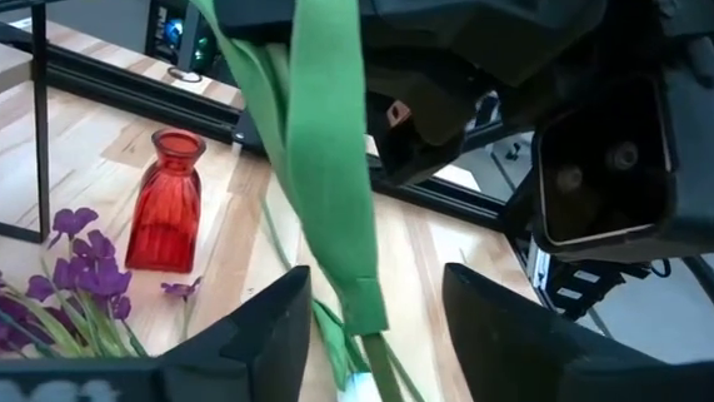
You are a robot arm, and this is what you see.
* **the red vase located at (166, 202) observed depth (cm):** 31
* **the red vase located at (166, 202) maximum length (cm):** 12
